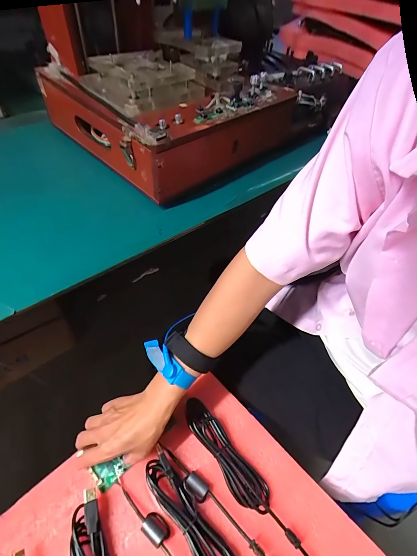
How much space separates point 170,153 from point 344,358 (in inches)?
13.07

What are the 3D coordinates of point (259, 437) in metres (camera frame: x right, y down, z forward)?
(0.075, 0.235, 0.411)

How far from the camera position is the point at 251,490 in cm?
36.3

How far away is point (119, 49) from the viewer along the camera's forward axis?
0.33 meters

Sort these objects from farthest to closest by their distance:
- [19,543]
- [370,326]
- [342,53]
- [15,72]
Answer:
[342,53]
[15,72]
[19,543]
[370,326]

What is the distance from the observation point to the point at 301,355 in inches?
16.29

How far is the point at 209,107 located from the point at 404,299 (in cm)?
29.0

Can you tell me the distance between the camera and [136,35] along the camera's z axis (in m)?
0.32

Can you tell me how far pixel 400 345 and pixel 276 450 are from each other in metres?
0.26

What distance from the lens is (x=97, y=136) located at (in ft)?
1.13

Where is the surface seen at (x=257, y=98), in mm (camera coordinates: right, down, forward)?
(63, -230, 358)

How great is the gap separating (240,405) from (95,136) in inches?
16.83

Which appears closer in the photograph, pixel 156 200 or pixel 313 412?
pixel 156 200

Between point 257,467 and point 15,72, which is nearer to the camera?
point 257,467

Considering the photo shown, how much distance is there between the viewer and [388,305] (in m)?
0.24

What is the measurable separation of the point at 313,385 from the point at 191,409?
180 millimetres

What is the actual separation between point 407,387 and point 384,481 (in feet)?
0.73

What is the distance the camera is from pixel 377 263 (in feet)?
0.78

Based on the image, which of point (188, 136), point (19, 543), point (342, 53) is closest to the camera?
point (188, 136)

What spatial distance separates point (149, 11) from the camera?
342 mm

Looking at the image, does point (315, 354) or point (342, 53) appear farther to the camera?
point (342, 53)

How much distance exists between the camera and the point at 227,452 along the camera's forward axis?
0.38m

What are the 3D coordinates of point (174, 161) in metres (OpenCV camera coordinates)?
(-0.036, -0.124, 0.298)
